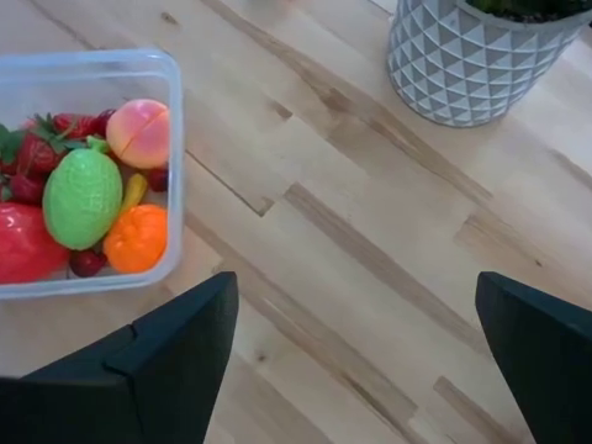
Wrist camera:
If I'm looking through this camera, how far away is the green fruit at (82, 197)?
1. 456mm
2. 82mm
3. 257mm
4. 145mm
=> 3
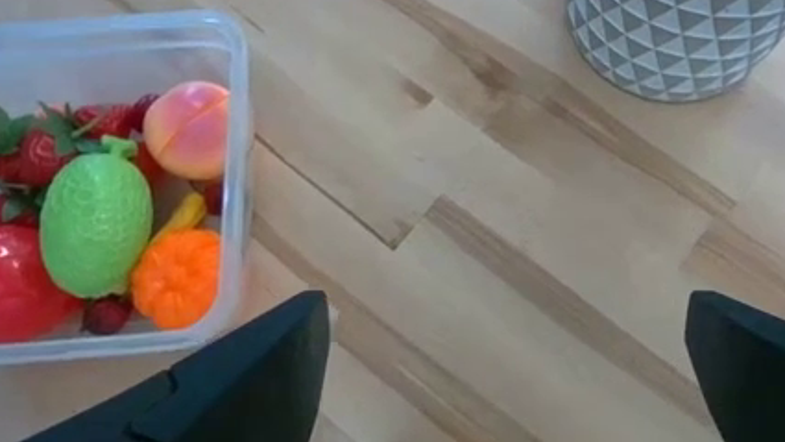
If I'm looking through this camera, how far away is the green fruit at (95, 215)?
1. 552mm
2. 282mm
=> 2
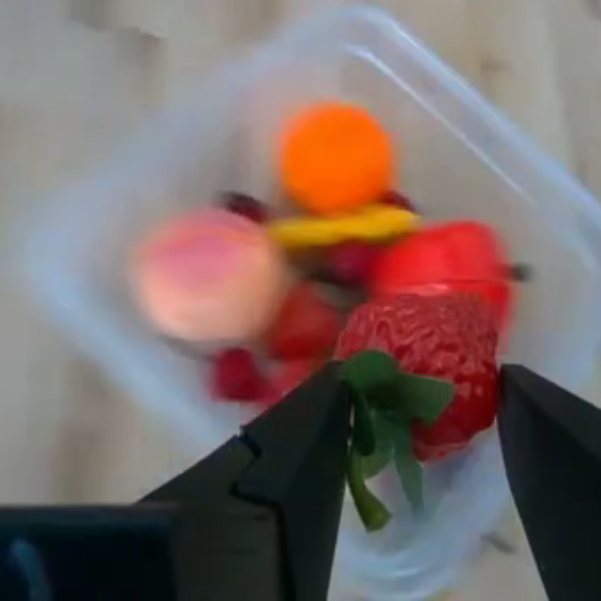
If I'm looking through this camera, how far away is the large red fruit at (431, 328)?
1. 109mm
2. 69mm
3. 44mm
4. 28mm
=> 1
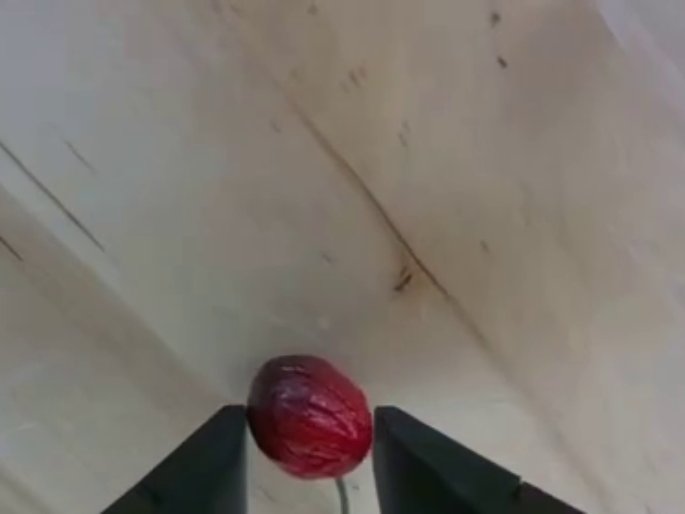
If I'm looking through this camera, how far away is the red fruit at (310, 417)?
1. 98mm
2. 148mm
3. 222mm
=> 1
